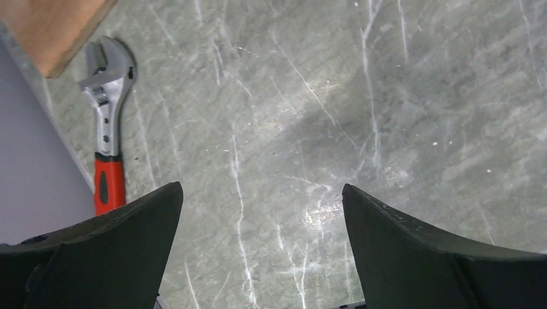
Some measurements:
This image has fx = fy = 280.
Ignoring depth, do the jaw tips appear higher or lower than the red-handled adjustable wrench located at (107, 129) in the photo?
lower
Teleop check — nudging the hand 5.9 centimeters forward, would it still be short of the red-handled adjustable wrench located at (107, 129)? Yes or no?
yes
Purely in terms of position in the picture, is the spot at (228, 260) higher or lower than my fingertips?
lower
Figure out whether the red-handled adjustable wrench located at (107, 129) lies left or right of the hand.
left
